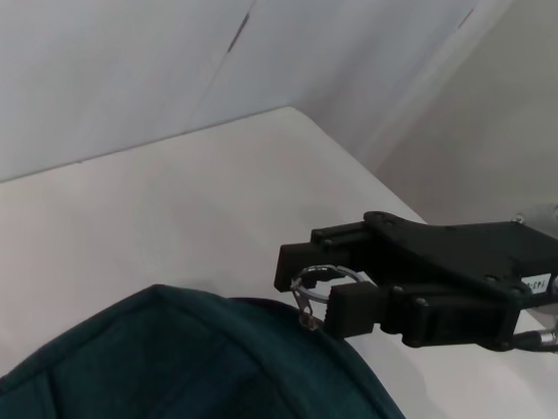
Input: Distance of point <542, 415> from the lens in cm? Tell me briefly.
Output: Approximately 63.2 centimetres.
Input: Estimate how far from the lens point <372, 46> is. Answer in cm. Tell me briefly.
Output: Roughly 90.5 centimetres.
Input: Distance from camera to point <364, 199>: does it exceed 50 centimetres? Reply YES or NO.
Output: YES
